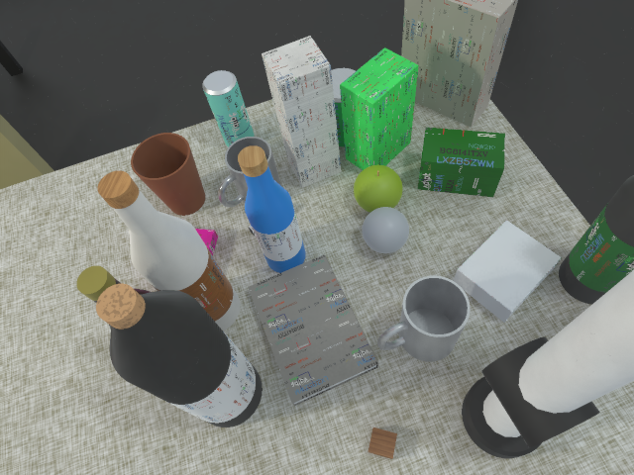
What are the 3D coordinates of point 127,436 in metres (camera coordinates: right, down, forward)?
(-0.242, 0.254, 0.596)

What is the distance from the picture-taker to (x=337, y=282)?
0.652 metres

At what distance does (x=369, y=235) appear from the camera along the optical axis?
0.648 meters

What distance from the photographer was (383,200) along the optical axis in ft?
2.209

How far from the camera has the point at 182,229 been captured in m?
0.494

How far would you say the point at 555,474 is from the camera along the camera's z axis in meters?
0.527

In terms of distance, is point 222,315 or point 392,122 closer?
point 222,315

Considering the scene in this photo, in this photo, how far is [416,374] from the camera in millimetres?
597

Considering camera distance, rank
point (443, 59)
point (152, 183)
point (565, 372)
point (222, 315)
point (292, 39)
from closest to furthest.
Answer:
point (565, 372) → point (222, 315) → point (152, 183) → point (443, 59) → point (292, 39)

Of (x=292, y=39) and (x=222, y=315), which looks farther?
(x=292, y=39)

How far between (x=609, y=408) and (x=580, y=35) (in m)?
2.208

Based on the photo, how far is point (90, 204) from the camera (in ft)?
2.598

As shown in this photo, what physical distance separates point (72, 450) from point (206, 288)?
0.281m

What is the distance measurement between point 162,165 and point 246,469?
45.9 centimetres

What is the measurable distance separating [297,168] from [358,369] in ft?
1.032

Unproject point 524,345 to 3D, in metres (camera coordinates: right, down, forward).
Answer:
(0.187, 0.098, 0.422)

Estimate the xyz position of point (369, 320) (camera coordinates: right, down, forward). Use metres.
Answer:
(0.072, 0.113, 0.639)

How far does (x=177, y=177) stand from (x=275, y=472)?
0.411 metres

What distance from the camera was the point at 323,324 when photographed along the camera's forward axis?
624mm

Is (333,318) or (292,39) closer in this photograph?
(333,318)

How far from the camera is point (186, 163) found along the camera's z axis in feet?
2.191

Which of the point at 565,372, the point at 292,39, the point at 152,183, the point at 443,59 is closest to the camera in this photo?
the point at 565,372

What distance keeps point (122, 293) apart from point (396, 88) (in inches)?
18.11
